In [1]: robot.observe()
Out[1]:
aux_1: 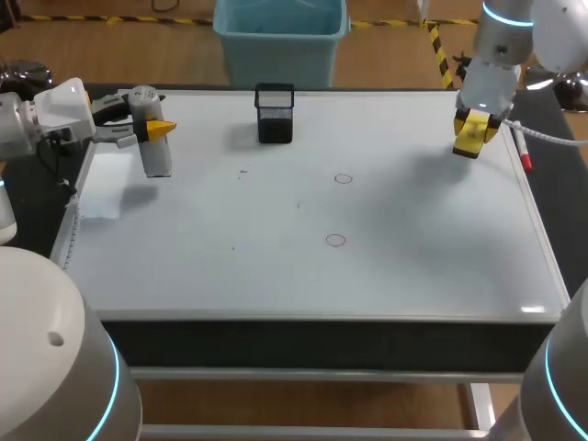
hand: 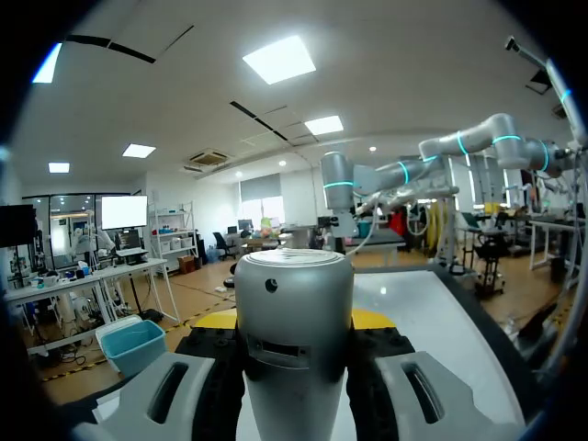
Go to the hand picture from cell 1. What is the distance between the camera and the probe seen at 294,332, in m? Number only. 0.07
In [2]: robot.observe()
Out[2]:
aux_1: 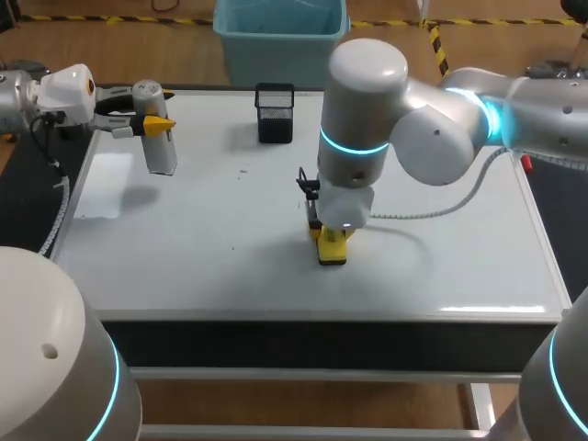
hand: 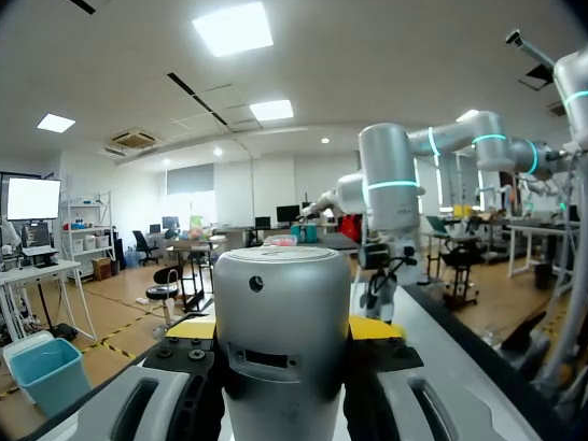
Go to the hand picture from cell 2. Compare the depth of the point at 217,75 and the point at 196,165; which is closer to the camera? point at 217,75
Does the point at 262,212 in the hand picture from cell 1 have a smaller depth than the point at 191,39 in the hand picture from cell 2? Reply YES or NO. NO.
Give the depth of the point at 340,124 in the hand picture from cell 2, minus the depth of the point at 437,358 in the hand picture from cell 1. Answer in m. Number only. 3.66
